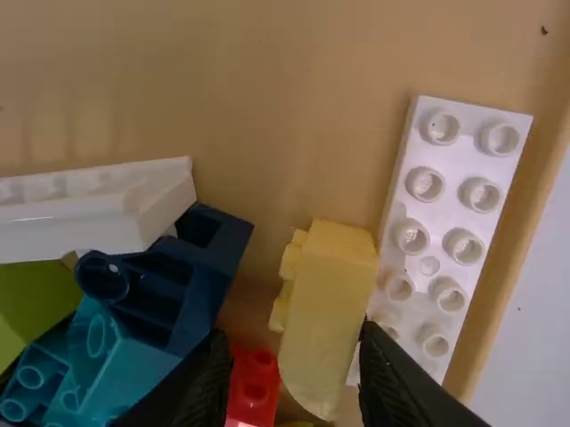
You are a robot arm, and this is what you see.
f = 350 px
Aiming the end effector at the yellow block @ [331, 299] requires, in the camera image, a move up.
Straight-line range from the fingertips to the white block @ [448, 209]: six centimetres.
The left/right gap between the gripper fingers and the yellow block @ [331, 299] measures one centimetre right.
